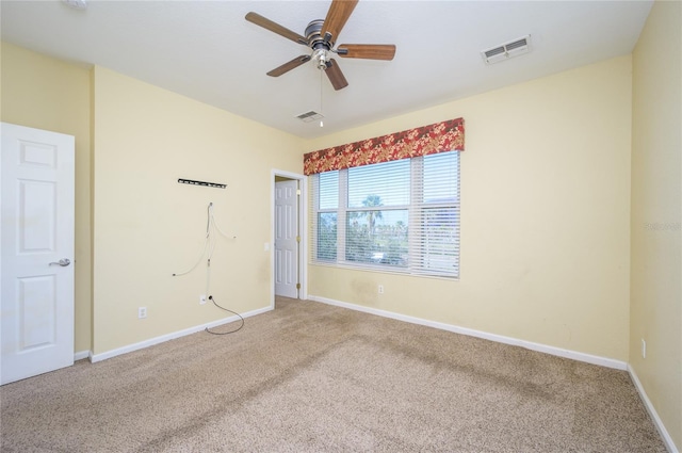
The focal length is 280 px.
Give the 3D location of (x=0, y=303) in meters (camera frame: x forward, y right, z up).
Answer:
(2.19, -2.70, -0.61)

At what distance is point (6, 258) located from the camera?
2213 millimetres

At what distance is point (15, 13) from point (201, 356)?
305cm

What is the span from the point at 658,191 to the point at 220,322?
14.2 feet

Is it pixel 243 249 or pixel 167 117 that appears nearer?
pixel 167 117

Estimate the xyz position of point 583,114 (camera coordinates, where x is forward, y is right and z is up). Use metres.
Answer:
(2.58, 2.27, 1.05)

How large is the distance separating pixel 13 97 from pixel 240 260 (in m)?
2.57

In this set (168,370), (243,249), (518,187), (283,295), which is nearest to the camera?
(168,370)

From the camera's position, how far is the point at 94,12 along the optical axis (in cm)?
198

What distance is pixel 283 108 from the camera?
3.51 m

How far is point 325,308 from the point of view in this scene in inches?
167

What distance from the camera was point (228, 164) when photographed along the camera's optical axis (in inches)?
145

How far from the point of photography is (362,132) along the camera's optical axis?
4125mm

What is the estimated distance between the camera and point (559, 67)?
2596 millimetres

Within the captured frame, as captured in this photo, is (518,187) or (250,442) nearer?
(250,442)

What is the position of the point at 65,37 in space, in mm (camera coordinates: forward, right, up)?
(2240, -2235, 1531)

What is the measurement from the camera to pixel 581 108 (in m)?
2.59

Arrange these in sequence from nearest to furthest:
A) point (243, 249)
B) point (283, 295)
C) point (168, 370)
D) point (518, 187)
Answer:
point (168, 370) < point (518, 187) < point (243, 249) < point (283, 295)

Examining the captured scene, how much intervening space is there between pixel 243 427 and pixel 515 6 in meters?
3.31

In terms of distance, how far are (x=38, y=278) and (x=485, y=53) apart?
4.31 meters

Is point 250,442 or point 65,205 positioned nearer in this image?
point 250,442

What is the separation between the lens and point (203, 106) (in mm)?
3393

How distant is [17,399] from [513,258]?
4372 millimetres
